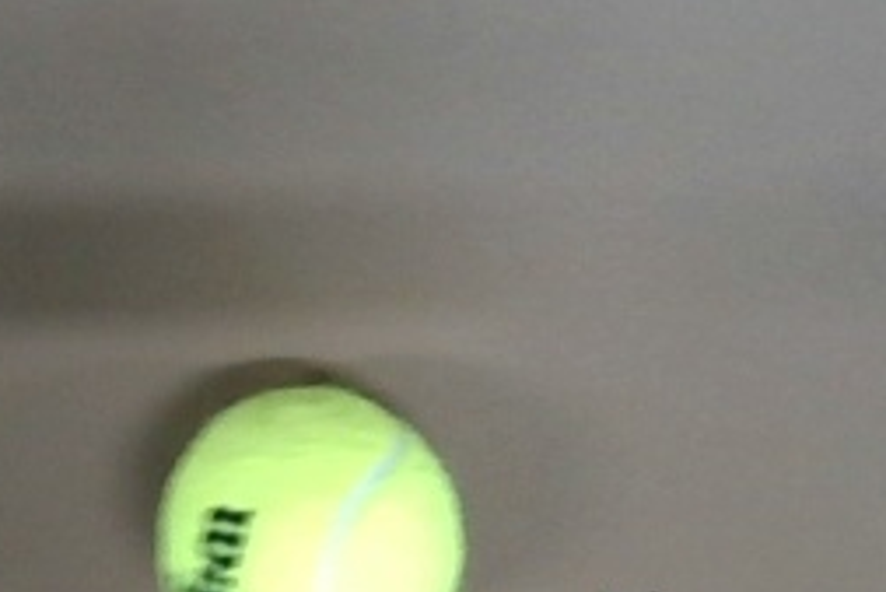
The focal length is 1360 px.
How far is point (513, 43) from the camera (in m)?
0.312
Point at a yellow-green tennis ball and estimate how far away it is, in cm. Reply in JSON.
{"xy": [309, 513], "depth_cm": 28.4}
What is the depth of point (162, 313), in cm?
33.0
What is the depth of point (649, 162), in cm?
32.0
